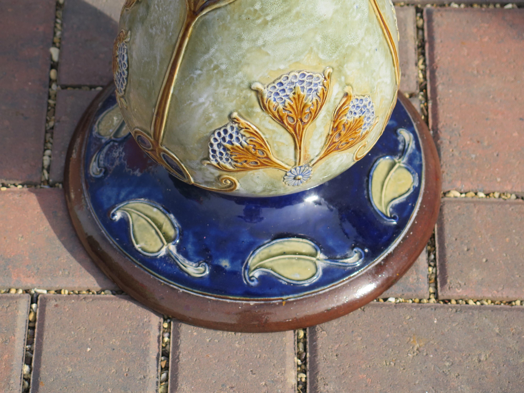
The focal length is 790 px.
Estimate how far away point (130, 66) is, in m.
0.580
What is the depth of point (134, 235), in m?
0.702
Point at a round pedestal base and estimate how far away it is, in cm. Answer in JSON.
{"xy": [251, 234], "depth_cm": 69.5}
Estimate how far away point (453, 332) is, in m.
0.718
